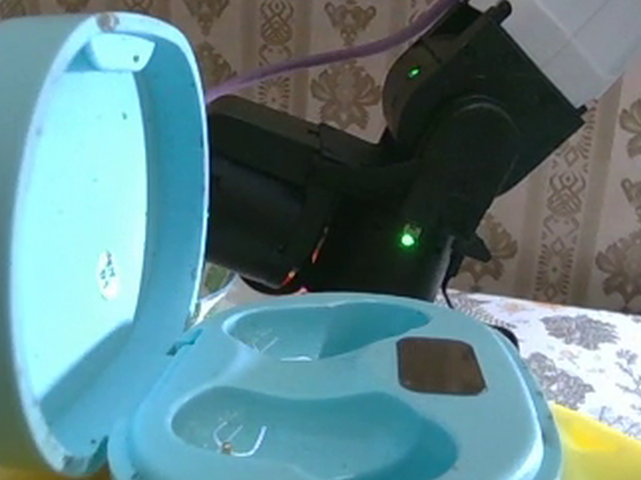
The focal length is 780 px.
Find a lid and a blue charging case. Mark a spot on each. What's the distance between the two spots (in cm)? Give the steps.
Lid: at (58, 204), depth ≈ 7.5 cm
Blue charging case: at (46, 249), depth ≈ 7.3 cm
Gap across the image ≈ 0.4 cm
Depth gap = 7.5 - 7.3 = 0.2 cm
Distance = √(gap across the image² + depth gap²) = √(0.4² + 0.2²) = 0.4 cm
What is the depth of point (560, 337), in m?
0.626
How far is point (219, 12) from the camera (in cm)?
74.1
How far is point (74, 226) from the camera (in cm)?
8.0
